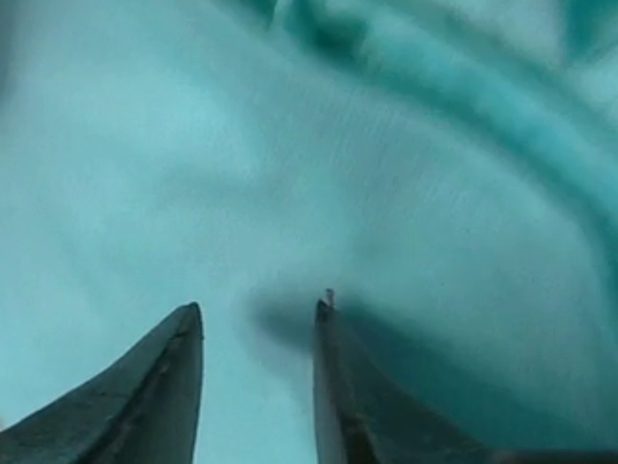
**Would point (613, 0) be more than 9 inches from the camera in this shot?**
Nope.

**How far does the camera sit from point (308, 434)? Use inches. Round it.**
7 inches.

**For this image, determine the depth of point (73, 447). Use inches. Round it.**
3 inches.

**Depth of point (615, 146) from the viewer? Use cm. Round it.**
11 centimeters.

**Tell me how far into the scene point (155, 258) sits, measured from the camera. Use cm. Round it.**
19 centimeters.

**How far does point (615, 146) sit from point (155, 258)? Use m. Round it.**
0.11 meters.

